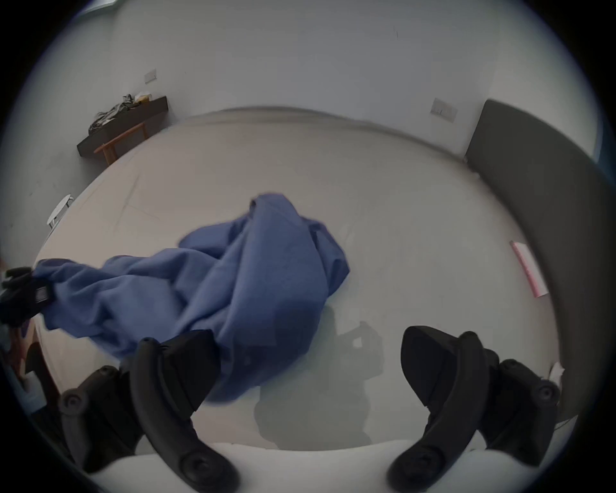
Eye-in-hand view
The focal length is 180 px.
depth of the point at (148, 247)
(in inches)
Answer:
Approximately 9.8 in.
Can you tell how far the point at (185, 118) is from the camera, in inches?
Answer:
Estimated at 39.9 in.
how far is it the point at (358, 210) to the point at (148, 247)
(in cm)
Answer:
40.7 cm or so.
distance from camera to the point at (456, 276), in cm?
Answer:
Looks like 26.3 cm.
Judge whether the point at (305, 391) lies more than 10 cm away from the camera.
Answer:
yes
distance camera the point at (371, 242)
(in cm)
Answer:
I'd say 29.4 cm.
